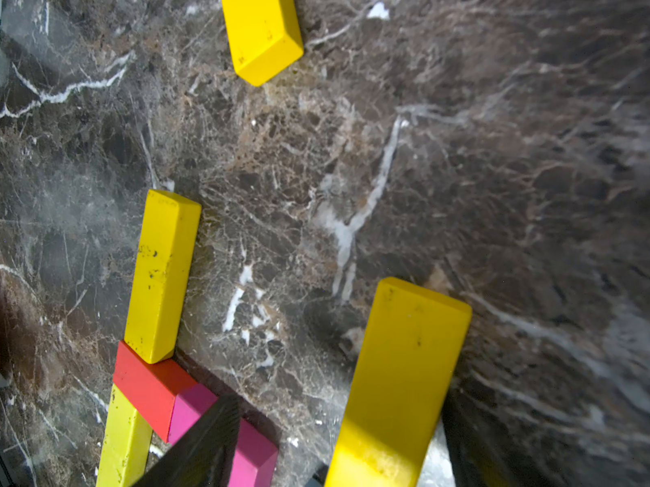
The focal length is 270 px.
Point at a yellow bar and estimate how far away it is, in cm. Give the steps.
Position in the image: (418, 322)
Edge pixels: (353, 380), (442, 404)
Apparent size = sqrt((442 - 353)**2 + (404 - 380)**2) = 92 px
Physical size ~ 3.0 cm
Distance from the camera = focal length * physical size / apparent size = 270 * 3.0 / 92 = 8.8 cm
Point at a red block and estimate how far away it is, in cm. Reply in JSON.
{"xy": [150, 384], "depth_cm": 15.6}
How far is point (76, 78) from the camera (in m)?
0.220
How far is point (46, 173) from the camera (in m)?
0.251
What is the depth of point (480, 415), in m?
0.093
